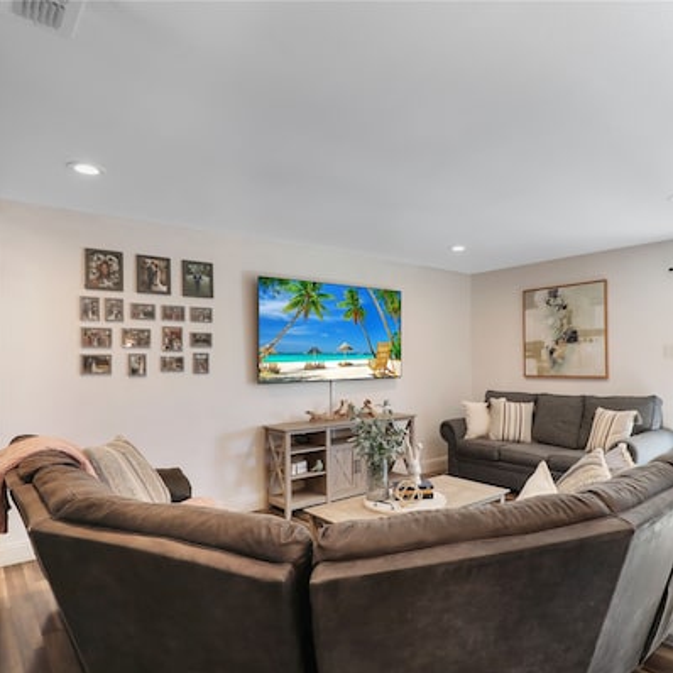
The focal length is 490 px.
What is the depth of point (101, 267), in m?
3.527
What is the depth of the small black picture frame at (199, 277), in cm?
396.4
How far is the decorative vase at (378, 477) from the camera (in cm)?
327.1
